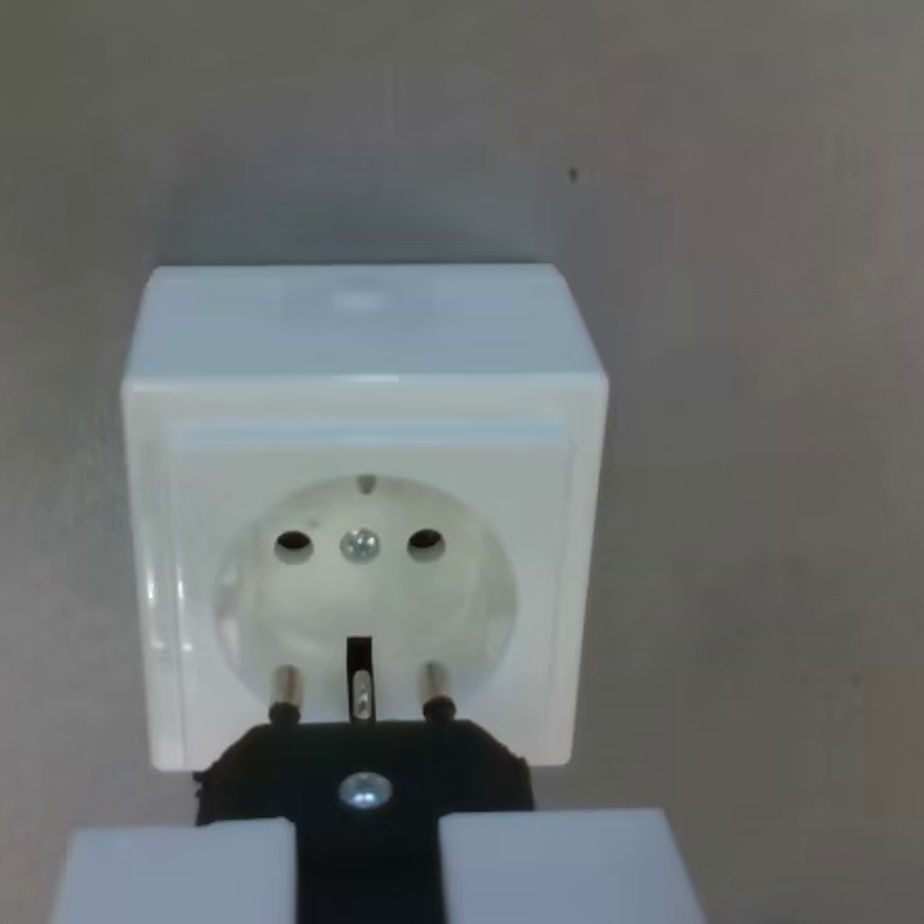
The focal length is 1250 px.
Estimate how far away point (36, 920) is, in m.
0.247
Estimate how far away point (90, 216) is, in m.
0.185
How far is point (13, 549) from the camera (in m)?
0.209
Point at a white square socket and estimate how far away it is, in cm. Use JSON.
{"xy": [362, 445], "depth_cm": 14.0}
